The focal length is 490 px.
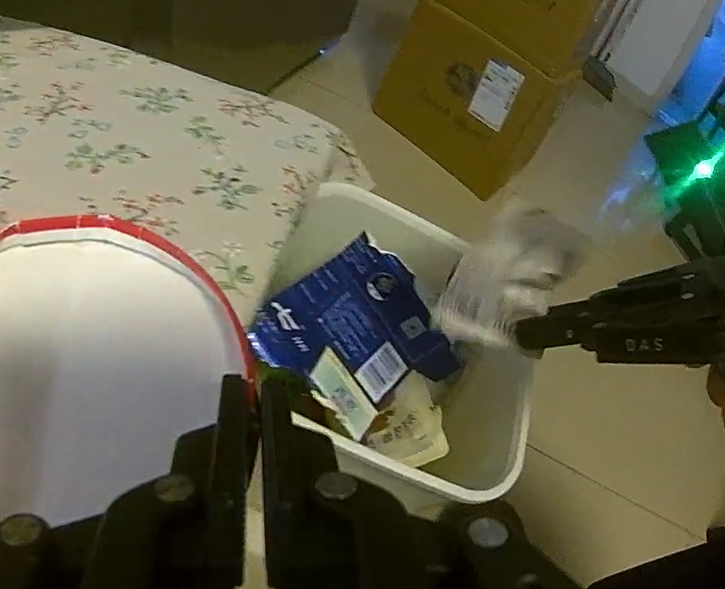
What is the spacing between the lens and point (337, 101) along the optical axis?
1012 millimetres

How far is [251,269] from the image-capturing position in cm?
25.4

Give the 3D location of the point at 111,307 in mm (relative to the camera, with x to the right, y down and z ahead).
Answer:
(-75, 4, 134)

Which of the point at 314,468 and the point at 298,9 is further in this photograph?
the point at 298,9

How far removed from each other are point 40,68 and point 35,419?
323mm

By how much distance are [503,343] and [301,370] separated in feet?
0.463

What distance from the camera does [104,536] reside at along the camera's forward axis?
0.060m

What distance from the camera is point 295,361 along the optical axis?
0.344 m

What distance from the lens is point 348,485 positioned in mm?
82

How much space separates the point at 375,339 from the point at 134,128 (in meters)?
0.245

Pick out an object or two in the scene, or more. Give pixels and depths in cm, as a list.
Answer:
- floral tablecloth (52,134): 25.8 cm
- white paper bowl (60,357): 12.5 cm

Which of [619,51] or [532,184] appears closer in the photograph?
[532,184]

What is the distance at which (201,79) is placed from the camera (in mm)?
348

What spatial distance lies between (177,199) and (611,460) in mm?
771

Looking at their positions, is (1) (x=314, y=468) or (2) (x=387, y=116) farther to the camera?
(2) (x=387, y=116)

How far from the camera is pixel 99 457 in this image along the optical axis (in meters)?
0.118

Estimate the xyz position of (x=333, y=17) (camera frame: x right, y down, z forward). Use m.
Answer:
(-0.039, -0.626, 0.989)

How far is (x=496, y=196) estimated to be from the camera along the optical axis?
3.314ft
